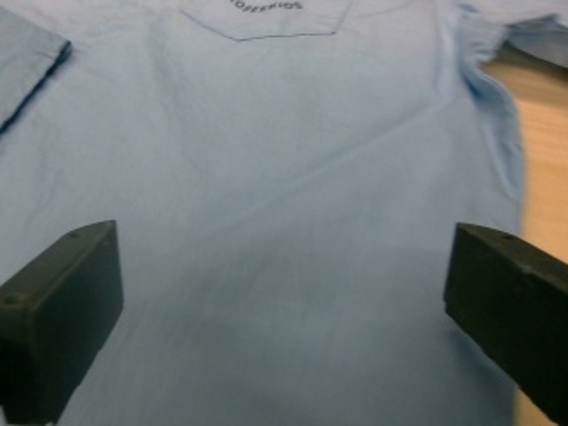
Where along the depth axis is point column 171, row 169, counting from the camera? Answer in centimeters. Approx. 15.1 cm.
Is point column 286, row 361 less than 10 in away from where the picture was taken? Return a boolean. True
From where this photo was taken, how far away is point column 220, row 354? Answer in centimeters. Approx. 11.5 cm.
